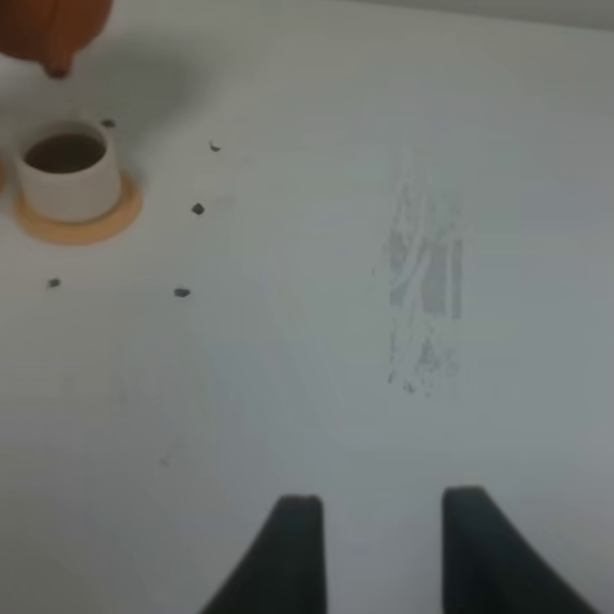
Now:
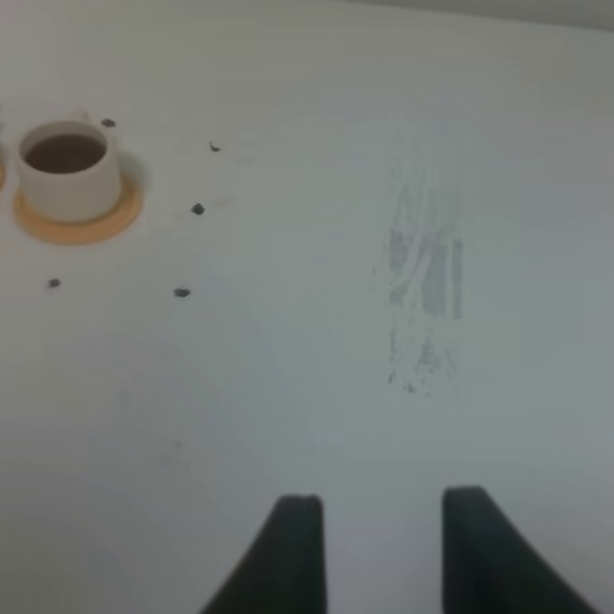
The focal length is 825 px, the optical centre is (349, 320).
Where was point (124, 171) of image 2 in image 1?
[123, 171]
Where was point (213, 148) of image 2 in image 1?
[213, 148]
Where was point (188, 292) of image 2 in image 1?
[187, 292]
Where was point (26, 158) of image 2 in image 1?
[26, 158]
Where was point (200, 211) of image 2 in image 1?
[200, 211]
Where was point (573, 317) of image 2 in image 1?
[573, 317]
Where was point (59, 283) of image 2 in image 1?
[58, 282]
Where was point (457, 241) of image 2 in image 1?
[456, 241]
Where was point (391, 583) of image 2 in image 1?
[391, 583]
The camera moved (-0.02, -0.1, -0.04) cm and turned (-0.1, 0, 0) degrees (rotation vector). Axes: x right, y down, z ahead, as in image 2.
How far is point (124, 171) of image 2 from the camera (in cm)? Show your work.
Same point in image 1: (123, 171)
Lens distortion: small
With the camera's turn undone = (123, 171) rotated by (0.1, 0, 0) degrees = (123, 170)
Parallax in x = 123 − 124 = -1 px, too small to triangulate
Estimated depth ≈ 53.4 cm
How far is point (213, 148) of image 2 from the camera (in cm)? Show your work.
Same point in image 1: (213, 148)
Lens distortion: small
With the camera's turn undone = (213, 148) rotated by (0.1, 0, 0) degrees = (213, 146)
Parallax in y = 146 − 148 = -2 px, too small to triangulate
Estimated depth ≈ 55.9 cm
